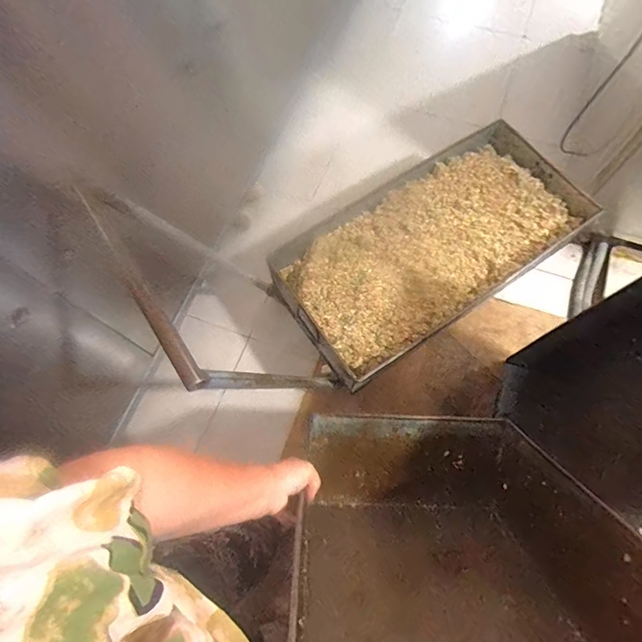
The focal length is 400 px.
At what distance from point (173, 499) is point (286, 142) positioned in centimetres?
153.3

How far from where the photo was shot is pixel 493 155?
1.38 meters

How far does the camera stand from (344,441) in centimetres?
87.2

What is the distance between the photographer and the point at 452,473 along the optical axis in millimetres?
872

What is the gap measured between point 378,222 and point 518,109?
1151 mm

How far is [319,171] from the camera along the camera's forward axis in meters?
1.75

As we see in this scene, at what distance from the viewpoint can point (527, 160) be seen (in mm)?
1314

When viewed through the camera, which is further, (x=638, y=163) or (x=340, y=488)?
(x=638, y=163)

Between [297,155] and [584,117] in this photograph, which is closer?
[584,117]

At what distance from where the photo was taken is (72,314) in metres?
0.89

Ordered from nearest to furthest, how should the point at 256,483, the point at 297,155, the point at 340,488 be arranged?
1. the point at 256,483
2. the point at 340,488
3. the point at 297,155

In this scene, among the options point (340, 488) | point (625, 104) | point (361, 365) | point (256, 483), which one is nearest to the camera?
point (256, 483)

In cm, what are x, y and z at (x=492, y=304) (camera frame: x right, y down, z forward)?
(63.5, -6.3, 149.2)

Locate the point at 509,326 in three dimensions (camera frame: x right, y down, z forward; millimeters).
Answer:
(687, 19, 1473)

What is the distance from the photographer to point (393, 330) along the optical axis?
1137 mm

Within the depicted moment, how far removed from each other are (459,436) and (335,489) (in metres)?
0.29

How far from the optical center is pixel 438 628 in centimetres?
59.5

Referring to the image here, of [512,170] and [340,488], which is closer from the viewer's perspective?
[340,488]

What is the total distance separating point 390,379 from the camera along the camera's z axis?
1387 millimetres

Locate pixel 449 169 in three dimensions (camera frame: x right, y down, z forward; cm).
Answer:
(43.0, -50.8, 135.3)

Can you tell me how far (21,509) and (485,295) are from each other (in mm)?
1214

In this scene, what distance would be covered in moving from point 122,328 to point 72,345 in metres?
0.12

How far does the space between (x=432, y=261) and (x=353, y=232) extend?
26.1 centimetres
